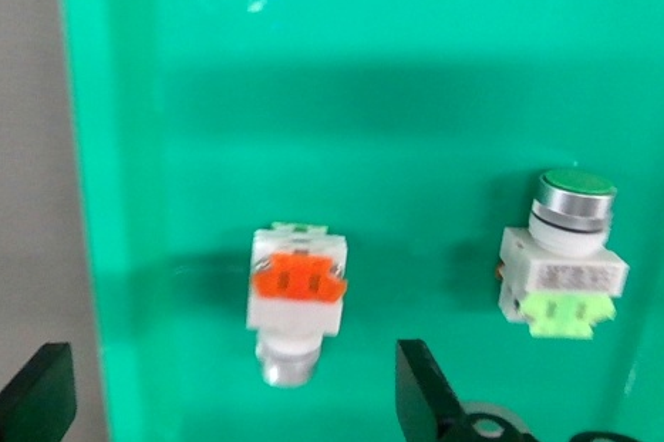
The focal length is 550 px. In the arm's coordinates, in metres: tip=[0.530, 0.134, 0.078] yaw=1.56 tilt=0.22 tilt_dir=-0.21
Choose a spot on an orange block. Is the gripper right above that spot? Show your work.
Orange block: at (296, 294)
Spot straight below the gripper: (250, 288)
Offset right in the picture ≈ 0.017 m
Offset up in the picture ≈ -0.002 m
Picture right, in the arm's axes = (cos(yaw), sin(yaw)) = (cos(1.56), sin(1.56)) = (0.011, 1.000)
Picture up, in the arm's axes = (-sin(yaw), cos(yaw)) = (-1.000, 0.011)
Move = offset right × picture right + offset up × picture up = 0.017 × (0.011, 1.000) + (-0.002) × (-1.000, 0.011) = (0.002, 0.017) m
New position = tip + move = (0.530, 0.134) + (0.002, 0.017) = (0.532, 0.151) m
Distance to move = √(0.002² + 0.017²) = 0.017 m
Lined up (within 0.02 m)? 0.017 < 0.02, so yes
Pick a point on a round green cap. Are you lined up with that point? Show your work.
Round green cap: at (580, 182)
Spot straight below the gripper: (250, 288)
Offset right in the picture ≈ 0.127 m
Offset up in the picture ≈ 0.038 m
Picture right, in the arm's axes = (cos(yaw), sin(yaw)) = (cos(1.56), sin(1.56)) = (0.011, 1.000)
Picture up, in the arm's axes = (-sin(yaw), cos(yaw)) = (-1.000, 0.011)
Move = offset right × picture right + offset up × picture up = 0.127 × (0.011, 1.000) + 0.038 × (-1.000, 0.011) = (-0.037, 0.127) m
New position = tip + move = (0.530, 0.134) + (-0.037, 0.127) = (0.493, 0.261) m
Distance to move = √((-0.037)² + 0.127²) = 0.132 m
Lined up (within 0.02 m)? 0.132 ≥ 0.02, so no
